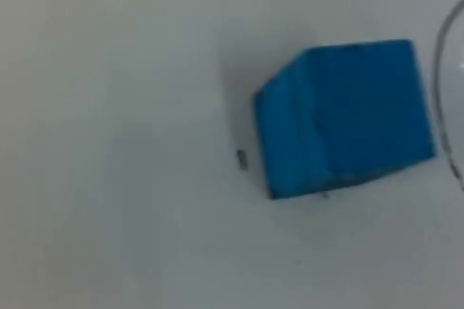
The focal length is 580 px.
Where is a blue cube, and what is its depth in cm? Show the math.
Position in the image: (344, 122)
Opposite edges: (257, 131), (423, 99)
Span in pixels = √((423 - 257)² + (131 - 99)²) = 169 px
Physical span ≈ 7.0 cm
Depth = focal length · physical span / span in pixels = 580 · 7.0 / 169 = 24.0 cm
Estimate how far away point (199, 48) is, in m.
0.269
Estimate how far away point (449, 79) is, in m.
0.309
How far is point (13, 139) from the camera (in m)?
0.237
